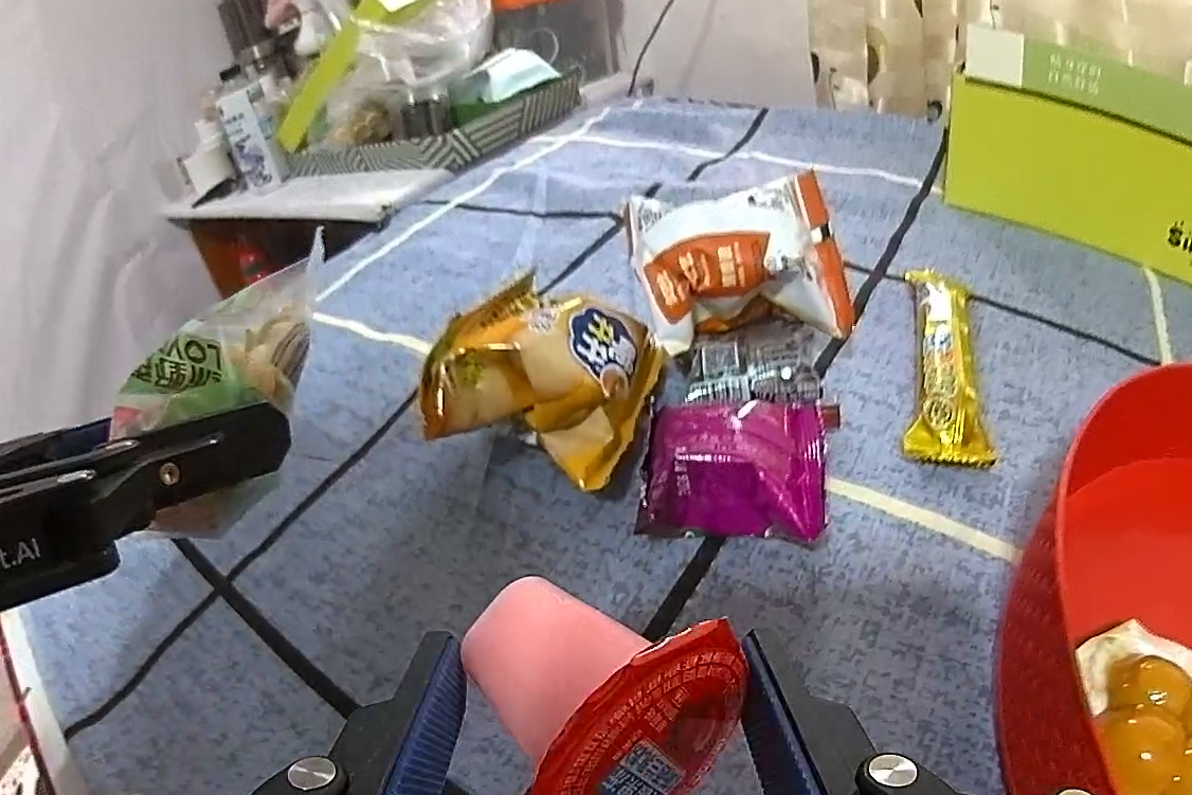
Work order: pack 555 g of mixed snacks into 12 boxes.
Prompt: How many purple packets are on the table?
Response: There is one purple packet on the table.

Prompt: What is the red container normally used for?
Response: It is normally used for holding things.

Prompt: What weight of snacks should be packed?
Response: The work order says to pack 555 g of mixed snacks.

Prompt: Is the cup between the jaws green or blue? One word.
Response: Pink

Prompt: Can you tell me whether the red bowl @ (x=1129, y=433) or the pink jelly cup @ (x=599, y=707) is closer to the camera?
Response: The pink jelly cup is nearer the lens.

